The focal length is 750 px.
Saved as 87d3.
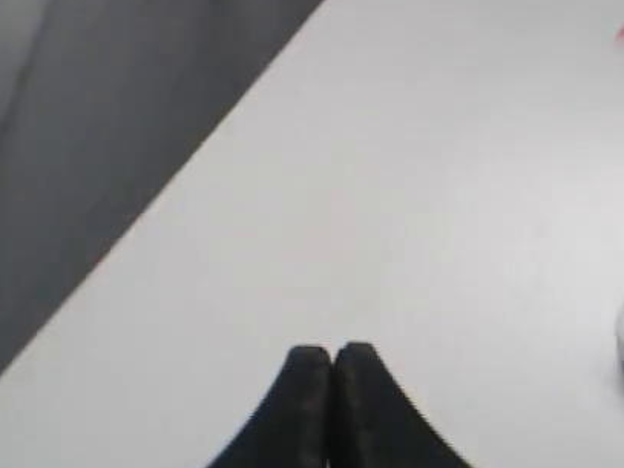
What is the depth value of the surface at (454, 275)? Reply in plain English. From where the picture was taken, the surface at (454, 275) is about 19.0 in away.
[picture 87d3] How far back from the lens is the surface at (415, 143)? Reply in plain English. The distance between the lens and the surface at (415, 143) is 22.5 in.
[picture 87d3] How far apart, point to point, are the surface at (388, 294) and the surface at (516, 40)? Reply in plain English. The distance from the surface at (388, 294) to the surface at (516, 40) is 10.0 in.
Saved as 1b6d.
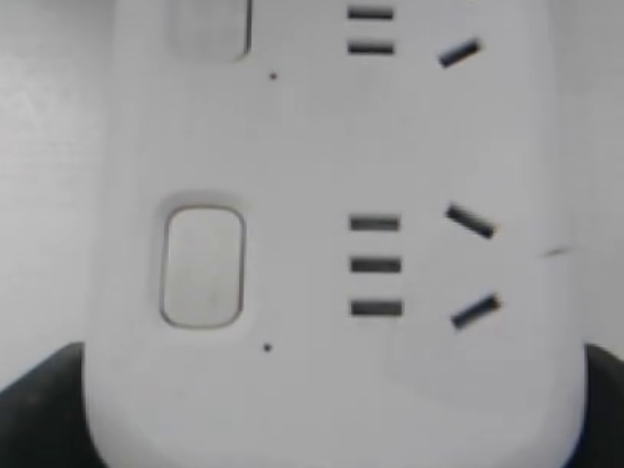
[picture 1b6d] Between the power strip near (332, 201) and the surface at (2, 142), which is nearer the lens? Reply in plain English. In the depth comparison of the surface at (2, 142) and the power strip near (332, 201), the closer one is the power strip near (332, 201).
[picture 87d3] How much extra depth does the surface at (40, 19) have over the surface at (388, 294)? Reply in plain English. Seen from the camera, the surface at (40, 19) lies further off than the surface at (388, 294) by about 9.7 in.
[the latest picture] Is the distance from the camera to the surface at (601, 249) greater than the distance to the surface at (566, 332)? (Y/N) Y.
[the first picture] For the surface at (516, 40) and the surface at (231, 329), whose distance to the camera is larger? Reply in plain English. Between the surface at (516, 40) and the surface at (231, 329), the one lying at greater depth is the surface at (516, 40).
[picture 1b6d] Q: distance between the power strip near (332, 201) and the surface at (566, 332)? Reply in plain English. Measured point to point, the power strip near (332, 201) and the surface at (566, 332) are 1.5 in apart.
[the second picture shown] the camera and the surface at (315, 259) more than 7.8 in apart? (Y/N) N.
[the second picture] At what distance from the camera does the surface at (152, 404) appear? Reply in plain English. Relative to the camera, the surface at (152, 404) sits at a depth of 3.9 in.
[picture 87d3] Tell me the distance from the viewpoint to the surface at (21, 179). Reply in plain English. The distance from the camera to the surface at (21, 179) is 29.9 in.
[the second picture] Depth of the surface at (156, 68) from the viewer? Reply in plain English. The distance from the camera to the surface at (156, 68) is 4.6 in.
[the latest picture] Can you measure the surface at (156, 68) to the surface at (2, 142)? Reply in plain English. The distance of the surface at (156, 68) from the surface at (2, 142) is about 1.7 in.
